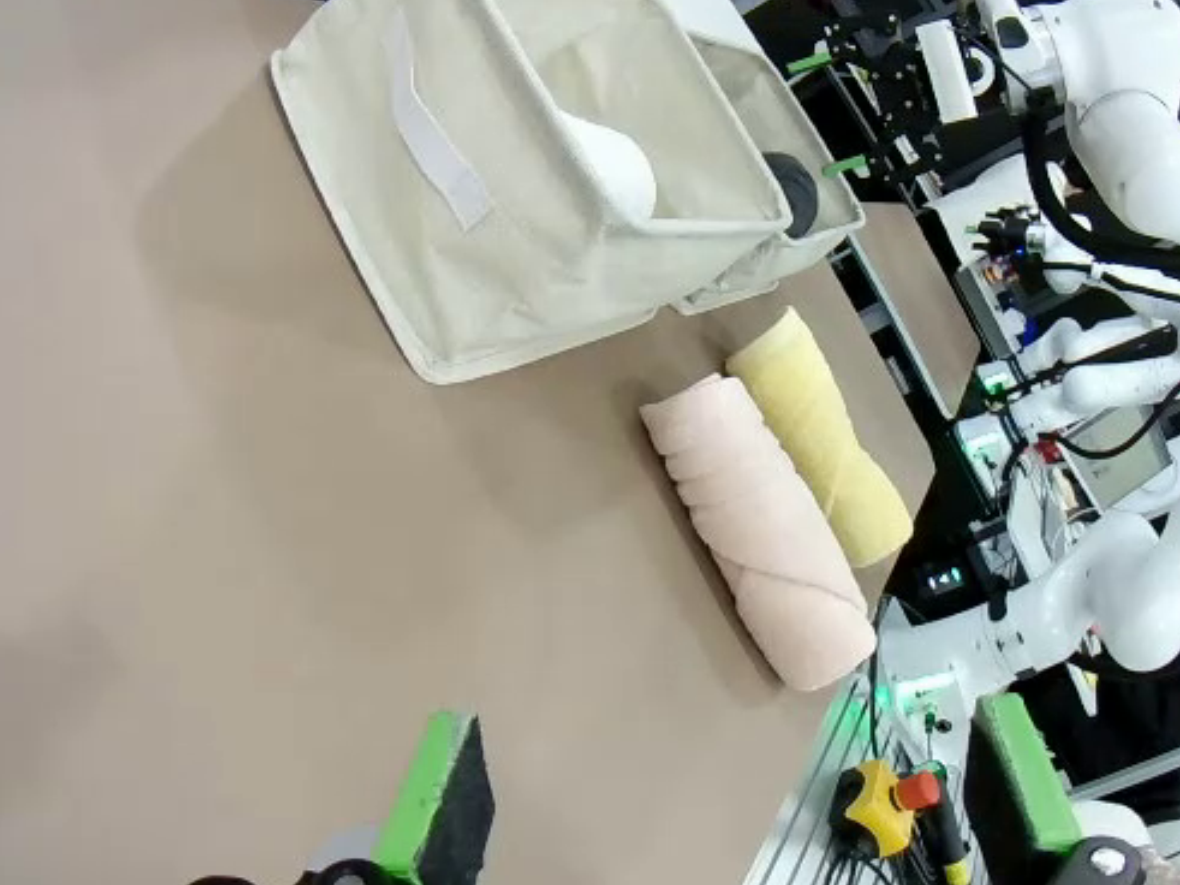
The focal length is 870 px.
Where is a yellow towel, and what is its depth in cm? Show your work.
Location: (782, 369)
Endpoints: (761, 338), (895, 549)
Size in pixels = √((895 − 761)² + (549 − 338)²) = 250 px
Physical size ≈ 21.0 cm
Depth = focal length × physical size ÷ size in pixels = 870 × 21.0 ÷ 250 = 73.1 cm
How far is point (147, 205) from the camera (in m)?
0.30
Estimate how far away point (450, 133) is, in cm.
36.2
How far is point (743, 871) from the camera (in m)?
0.46
